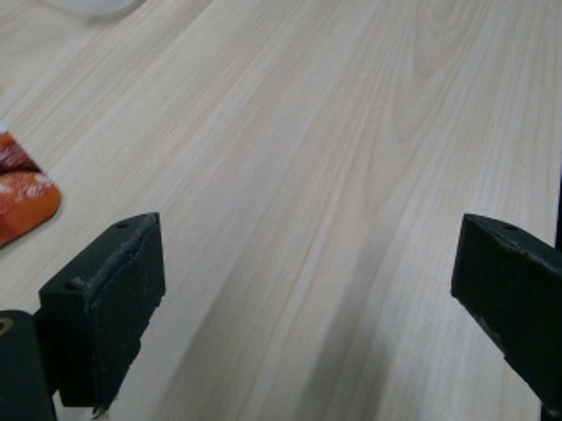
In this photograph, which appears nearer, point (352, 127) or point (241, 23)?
point (352, 127)

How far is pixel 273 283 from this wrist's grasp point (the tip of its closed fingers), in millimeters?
28

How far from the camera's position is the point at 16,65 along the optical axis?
172mm

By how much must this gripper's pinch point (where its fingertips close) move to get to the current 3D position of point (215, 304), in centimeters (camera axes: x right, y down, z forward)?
(-3.0, 2.4, 1.4)

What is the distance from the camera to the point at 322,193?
0.495 ft

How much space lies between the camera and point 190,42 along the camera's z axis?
0.613 feet

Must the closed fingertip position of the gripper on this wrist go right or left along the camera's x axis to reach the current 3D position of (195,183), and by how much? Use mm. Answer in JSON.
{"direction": "left", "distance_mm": 41}

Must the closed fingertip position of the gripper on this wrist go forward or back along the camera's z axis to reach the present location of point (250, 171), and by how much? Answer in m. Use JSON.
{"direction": "forward", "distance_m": 0.040}

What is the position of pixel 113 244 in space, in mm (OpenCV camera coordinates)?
(-32, 7, 73)

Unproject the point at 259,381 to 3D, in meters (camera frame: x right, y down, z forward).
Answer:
(-0.007, 0.053, 0.117)

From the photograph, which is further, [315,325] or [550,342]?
[315,325]

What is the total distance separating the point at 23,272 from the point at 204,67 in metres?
0.115

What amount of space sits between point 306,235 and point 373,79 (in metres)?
0.090

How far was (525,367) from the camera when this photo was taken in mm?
67

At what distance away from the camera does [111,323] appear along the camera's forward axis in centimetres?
6.6

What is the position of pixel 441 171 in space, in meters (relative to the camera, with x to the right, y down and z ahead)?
(0.067, -0.016, 0.160)

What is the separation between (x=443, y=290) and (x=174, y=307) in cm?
9.3

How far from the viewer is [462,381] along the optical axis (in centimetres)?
12.1

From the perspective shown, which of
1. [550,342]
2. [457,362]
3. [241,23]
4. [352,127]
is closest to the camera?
[550,342]

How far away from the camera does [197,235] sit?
139 millimetres

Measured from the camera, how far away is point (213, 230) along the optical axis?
140 millimetres

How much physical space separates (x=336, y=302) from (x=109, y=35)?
0.542 ft

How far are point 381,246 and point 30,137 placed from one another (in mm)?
147

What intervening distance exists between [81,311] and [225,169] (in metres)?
0.100

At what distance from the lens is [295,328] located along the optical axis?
12.5cm

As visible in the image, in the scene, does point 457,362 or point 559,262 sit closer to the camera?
point 559,262

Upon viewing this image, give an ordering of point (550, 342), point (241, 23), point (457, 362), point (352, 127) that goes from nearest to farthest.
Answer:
point (550, 342) < point (457, 362) < point (352, 127) < point (241, 23)
